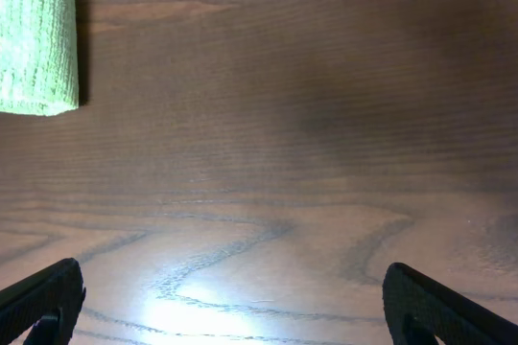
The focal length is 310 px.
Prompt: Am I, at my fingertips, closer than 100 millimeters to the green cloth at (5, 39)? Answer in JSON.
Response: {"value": false}

